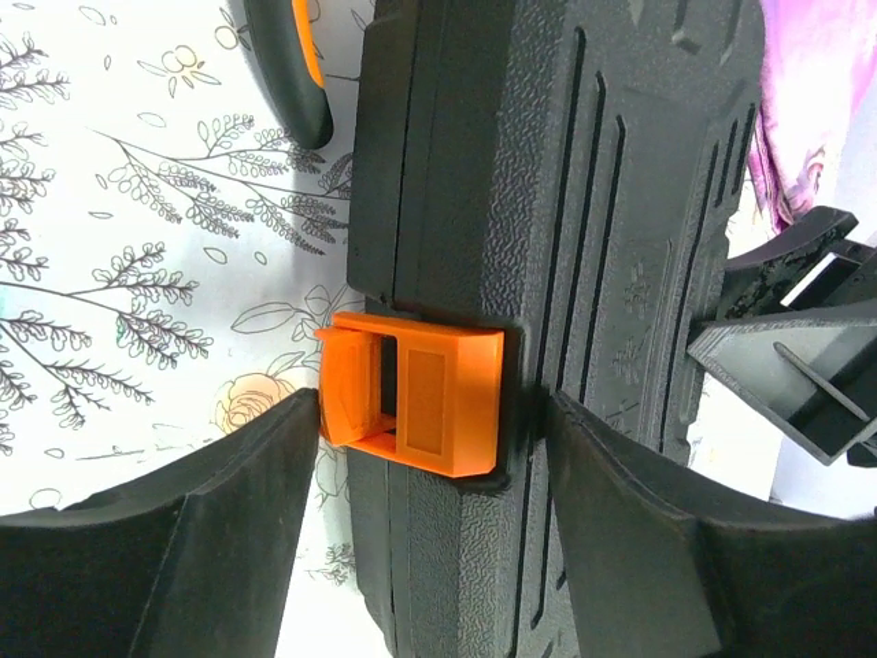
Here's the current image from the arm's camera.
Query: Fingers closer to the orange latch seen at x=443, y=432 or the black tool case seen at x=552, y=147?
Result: the orange latch
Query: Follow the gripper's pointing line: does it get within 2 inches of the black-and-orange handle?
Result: nope
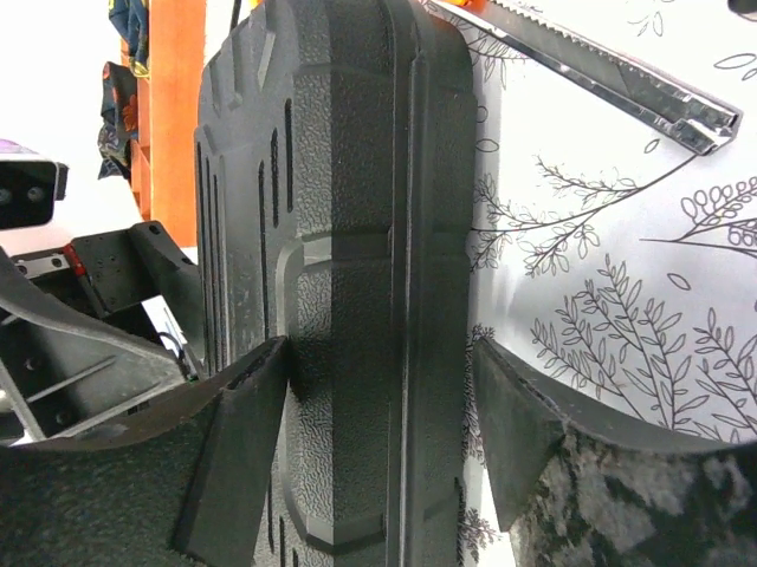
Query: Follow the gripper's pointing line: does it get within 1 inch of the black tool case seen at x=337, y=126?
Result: nope
